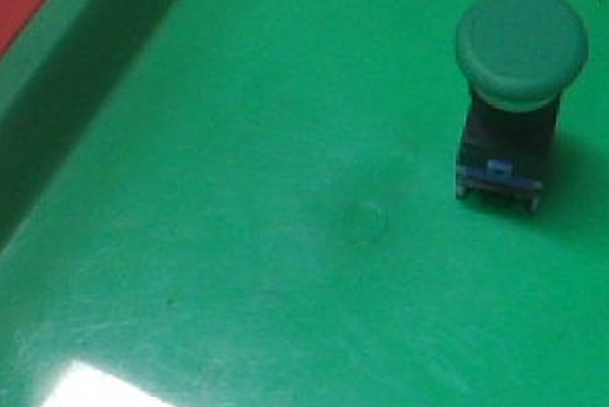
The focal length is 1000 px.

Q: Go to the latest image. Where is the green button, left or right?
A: Right
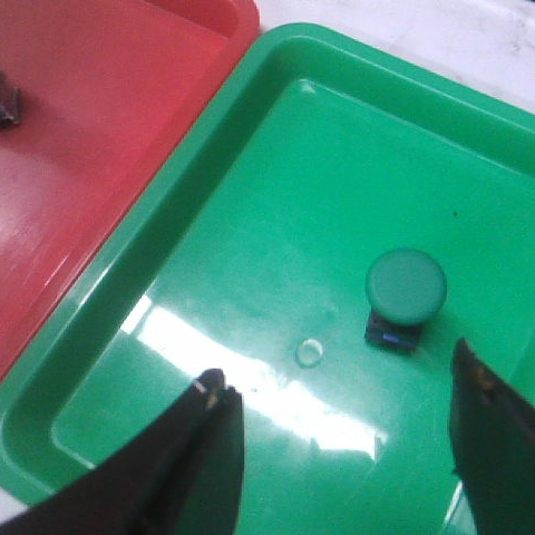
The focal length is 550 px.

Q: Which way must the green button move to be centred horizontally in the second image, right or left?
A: Left
